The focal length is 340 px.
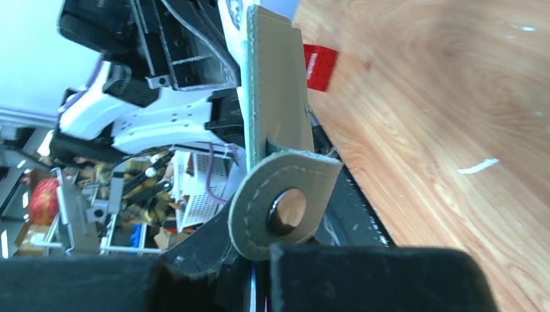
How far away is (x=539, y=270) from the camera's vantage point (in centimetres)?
21.6

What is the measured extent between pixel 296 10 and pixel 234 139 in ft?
1.108

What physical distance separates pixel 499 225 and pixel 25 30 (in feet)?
2.795

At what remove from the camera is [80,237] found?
78.0cm

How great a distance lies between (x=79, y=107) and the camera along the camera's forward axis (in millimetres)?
490

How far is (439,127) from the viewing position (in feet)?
1.015

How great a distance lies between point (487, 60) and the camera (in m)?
0.273

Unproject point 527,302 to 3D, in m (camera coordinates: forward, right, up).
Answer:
(0.220, 0.162, -0.094)

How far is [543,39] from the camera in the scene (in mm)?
234

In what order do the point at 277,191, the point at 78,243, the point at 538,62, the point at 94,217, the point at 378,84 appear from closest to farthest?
the point at 277,191 < the point at 538,62 < the point at 378,84 < the point at 78,243 < the point at 94,217

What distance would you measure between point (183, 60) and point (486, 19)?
251 millimetres

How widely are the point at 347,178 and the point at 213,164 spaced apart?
605mm

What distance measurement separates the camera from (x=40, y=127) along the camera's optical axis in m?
0.801

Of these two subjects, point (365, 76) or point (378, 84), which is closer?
point (378, 84)

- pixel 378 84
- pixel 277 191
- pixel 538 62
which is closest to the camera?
pixel 277 191

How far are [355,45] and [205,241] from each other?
43.9 cm

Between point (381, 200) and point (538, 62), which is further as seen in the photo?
point (381, 200)

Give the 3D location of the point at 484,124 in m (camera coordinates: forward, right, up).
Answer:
(0.268, 0.165, 0.025)

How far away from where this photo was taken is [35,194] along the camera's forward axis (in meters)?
4.221

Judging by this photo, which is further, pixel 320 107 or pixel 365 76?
pixel 320 107

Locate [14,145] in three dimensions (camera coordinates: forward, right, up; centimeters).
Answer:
(78.8, -60.4, 2.4)

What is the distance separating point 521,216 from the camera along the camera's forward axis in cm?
23.1

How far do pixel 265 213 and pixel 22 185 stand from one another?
208.87 inches
